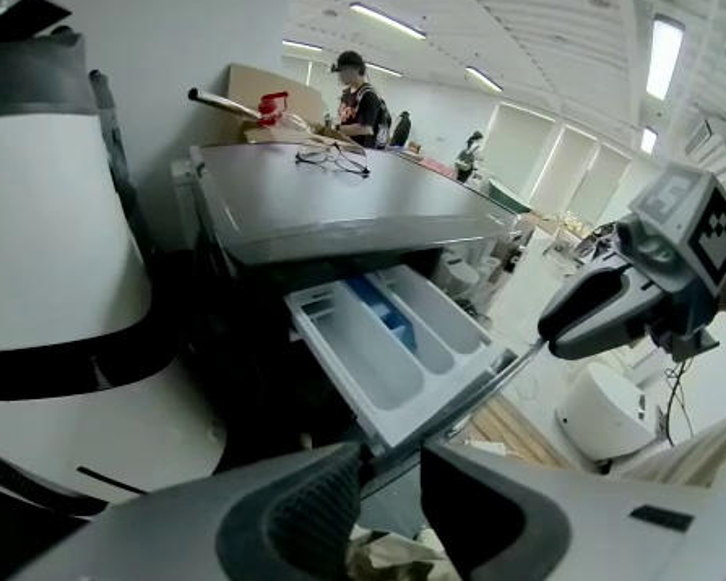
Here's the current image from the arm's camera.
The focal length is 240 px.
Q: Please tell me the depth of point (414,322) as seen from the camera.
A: 17.9 cm
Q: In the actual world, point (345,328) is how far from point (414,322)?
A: 5.3 cm
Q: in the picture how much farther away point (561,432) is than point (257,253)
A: 102.5 cm
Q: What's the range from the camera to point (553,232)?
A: 351.0 cm
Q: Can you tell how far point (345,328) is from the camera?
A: 17.9 cm
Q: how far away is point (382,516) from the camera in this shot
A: 62.5 cm
